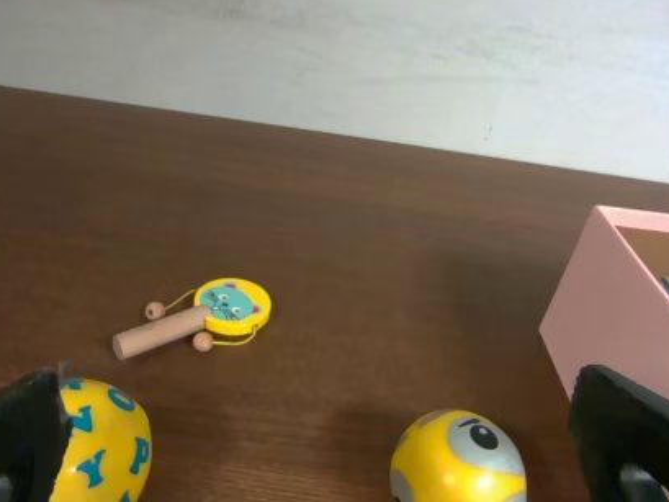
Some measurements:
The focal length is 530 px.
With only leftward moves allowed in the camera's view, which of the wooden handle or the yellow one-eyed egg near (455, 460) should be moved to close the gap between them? The yellow one-eyed egg
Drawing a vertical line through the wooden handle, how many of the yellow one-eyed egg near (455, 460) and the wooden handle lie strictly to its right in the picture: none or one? One
